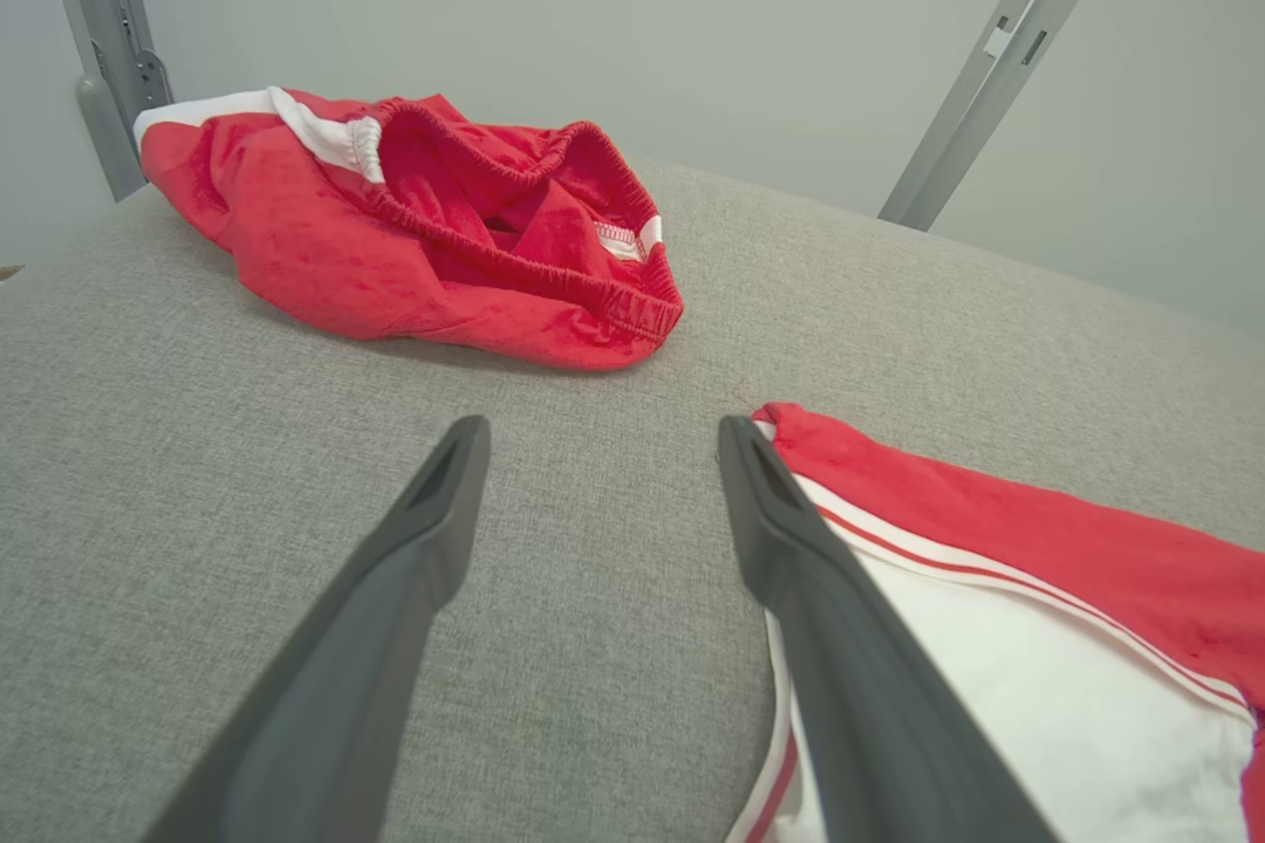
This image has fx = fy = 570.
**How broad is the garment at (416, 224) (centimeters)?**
about 9.3 centimeters

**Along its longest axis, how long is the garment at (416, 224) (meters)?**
about 0.230 meters

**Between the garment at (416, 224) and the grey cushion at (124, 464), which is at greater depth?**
the garment

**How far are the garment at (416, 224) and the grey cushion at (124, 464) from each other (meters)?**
about 0.132 meters

